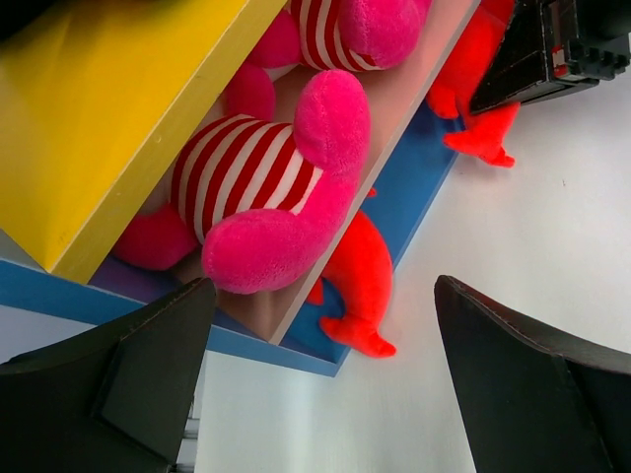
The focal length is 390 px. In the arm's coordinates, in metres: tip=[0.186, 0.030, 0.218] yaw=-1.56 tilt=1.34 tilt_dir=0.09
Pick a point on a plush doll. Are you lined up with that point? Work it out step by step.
Plush doll: at (469, 59)
Going straight down, the gripper lands at: (407, 361)
Error right in the image ≈ 0.087 m
Error up in the image ≈ 0.220 m
Image right, in the arm's axes = (cos(yaw), sin(yaw)) = (cos(-1.56), sin(-1.56)) = (0.011, -1.000)
Image up, in the arm's axes = (-sin(yaw), cos(yaw)) = (1.000, 0.011)
Move = error right × image right + error up × image up = 0.087 × (0.011, -1.000) + 0.220 × (1.000, 0.011) = (0.221, -0.085) m
Target = tip + move = (0.186, 0.030) + (0.221, -0.085) = (0.407, -0.055) m
Length of the move = √(0.221² + (-0.085)²) = 0.237 m
Lined up (within 0.02 m)? 0.237 ≥ 0.02, so no
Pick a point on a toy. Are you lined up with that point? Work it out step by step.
Toy: at (263, 191)
Going straight down, the gripper lands at: (407, 361)
Error right in the image ≈ -0.028 m
Error up in the image ≈ 0.048 m
Image right, in the arm's axes = (cos(yaw), sin(yaw)) = (cos(-1.56), sin(-1.56)) = (0.011, -1.000)
Image up, in the arm's axes = (-sin(yaw), cos(yaw)) = (1.000, 0.011)
Move = error right × image right + error up × image up = -0.028 × (0.011, -1.000) + 0.048 × (1.000, 0.011) = (0.048, 0.029) m
Target = tip + move = (0.186, 0.030) + (0.048, 0.029) = (0.234, 0.059) m
Length of the move = √(0.048² + 0.029²) = 0.056 m
Lined up (within 0.02 m)? 0.056 ≥ 0.02, so no
